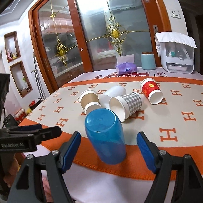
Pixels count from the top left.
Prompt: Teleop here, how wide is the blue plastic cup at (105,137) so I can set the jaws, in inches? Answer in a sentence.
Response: The estimated width of the blue plastic cup at (105,137) is 2.1 in.

